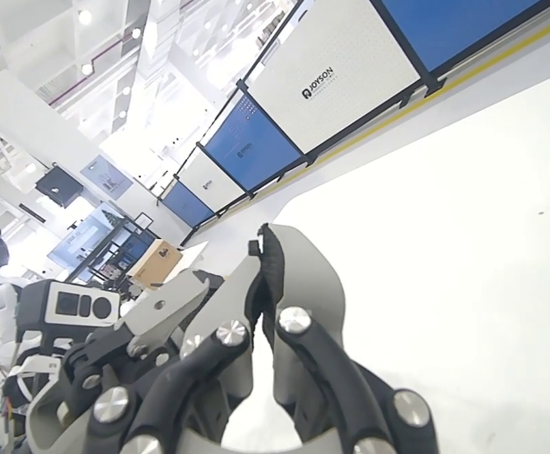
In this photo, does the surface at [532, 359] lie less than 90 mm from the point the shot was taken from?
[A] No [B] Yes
[A] No

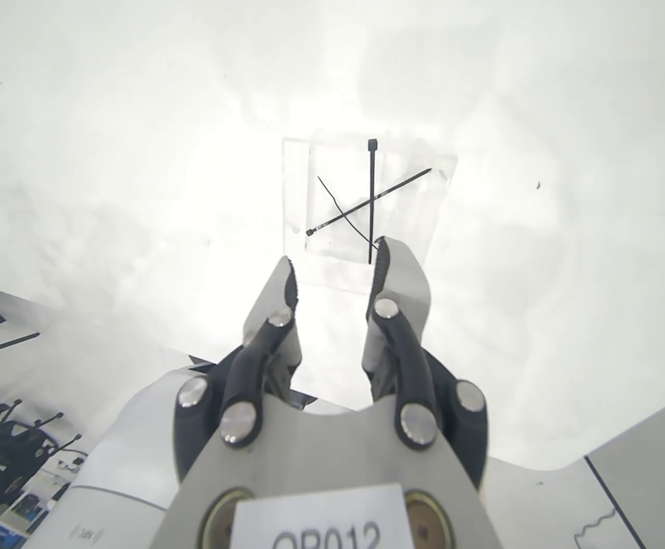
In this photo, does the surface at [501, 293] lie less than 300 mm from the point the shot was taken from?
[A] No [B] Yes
[B] Yes

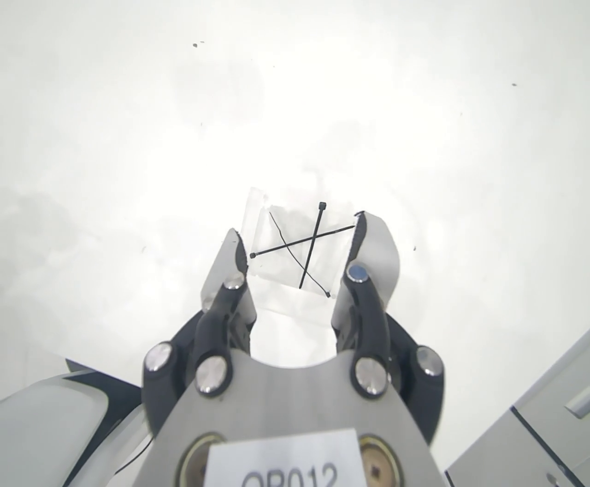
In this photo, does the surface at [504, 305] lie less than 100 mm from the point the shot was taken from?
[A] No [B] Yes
[A] No

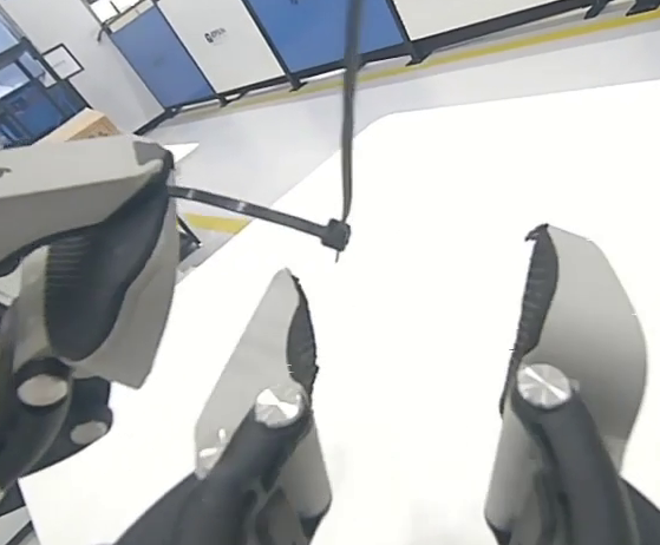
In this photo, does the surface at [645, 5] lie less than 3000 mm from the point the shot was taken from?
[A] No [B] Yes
[B] Yes

